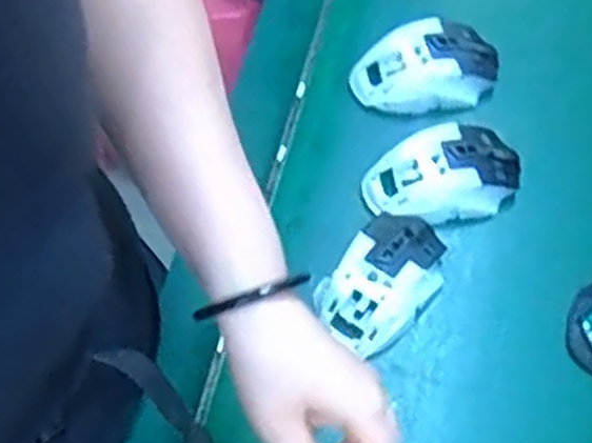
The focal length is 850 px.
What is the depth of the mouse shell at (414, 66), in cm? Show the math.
Opposite edges: (347, 80), (499, 62)
True size: about 11.9 cm
Size in the image = sqrt((499 - 347)^2 + (80 - 62)^2) = 153 px
Distance from the camera = focal length * true size / size in the image = 850 * 11.9 / 153 = 66.1 cm
